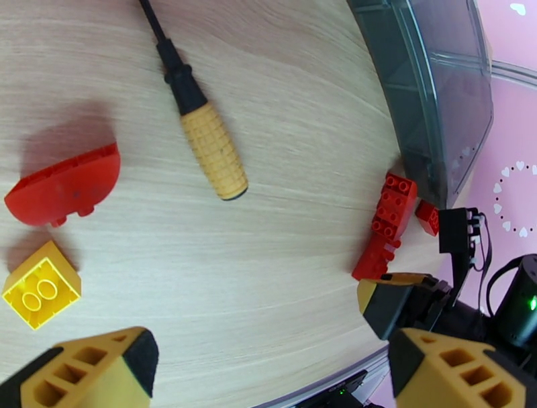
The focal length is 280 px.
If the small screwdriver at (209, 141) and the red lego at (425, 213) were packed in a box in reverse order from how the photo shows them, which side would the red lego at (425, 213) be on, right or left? Left
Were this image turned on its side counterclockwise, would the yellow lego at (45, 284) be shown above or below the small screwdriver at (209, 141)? Below
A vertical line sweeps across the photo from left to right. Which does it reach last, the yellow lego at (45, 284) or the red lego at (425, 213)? The red lego
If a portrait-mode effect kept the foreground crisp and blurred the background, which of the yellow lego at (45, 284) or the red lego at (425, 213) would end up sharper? The yellow lego
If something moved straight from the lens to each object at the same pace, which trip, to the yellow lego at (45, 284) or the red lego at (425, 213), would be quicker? The yellow lego
